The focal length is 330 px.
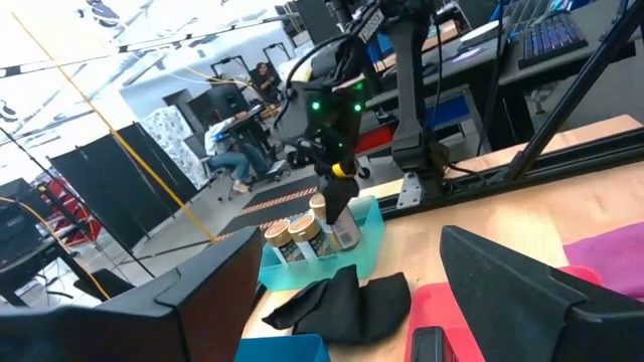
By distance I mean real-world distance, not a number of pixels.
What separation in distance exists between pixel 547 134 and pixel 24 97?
587.8 cm

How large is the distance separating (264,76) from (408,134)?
4760mm

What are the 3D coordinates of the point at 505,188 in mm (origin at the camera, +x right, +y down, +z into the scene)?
(332, 9, 593)

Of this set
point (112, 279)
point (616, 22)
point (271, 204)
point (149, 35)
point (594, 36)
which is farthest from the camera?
point (149, 35)

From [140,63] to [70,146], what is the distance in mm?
1571

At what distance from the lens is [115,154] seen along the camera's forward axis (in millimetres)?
4985

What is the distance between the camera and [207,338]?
66 millimetres

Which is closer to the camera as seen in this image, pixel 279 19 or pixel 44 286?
pixel 44 286

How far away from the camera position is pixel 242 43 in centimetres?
510.3

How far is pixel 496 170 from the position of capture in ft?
2.087

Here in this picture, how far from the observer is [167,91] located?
5.079m

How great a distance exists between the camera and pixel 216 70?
201.00 inches

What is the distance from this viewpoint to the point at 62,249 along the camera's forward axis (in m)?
2.603

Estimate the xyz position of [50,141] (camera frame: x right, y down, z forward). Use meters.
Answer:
(-3.799, -0.592, 4.471)

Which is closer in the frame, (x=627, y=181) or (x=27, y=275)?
(x=627, y=181)

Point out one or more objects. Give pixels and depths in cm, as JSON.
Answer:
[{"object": "jar", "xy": [343, 226], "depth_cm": 55.9}]

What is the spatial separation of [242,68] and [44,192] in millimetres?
3398

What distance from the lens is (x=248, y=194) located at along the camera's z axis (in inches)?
182.62
